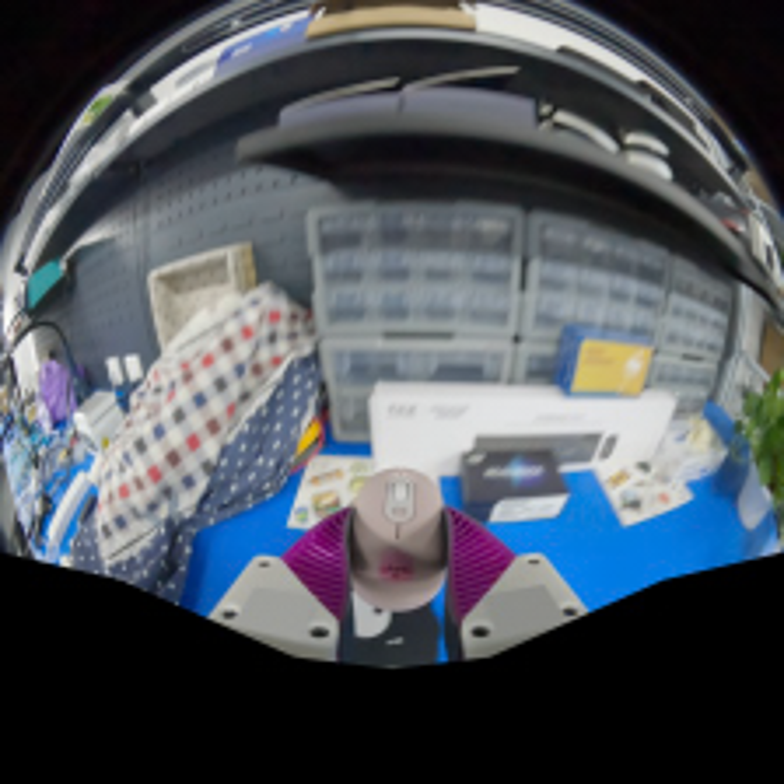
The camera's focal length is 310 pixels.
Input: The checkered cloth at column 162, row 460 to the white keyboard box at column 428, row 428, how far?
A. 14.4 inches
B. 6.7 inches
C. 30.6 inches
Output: A. 14.4 inches
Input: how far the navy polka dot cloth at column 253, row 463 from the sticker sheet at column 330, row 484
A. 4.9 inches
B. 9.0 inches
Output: A. 4.9 inches
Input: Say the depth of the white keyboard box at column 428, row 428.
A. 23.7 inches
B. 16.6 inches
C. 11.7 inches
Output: B. 16.6 inches
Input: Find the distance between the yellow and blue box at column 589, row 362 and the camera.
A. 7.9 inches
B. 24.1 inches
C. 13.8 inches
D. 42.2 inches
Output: C. 13.8 inches
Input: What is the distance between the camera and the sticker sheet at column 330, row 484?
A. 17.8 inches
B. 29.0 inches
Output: A. 17.8 inches
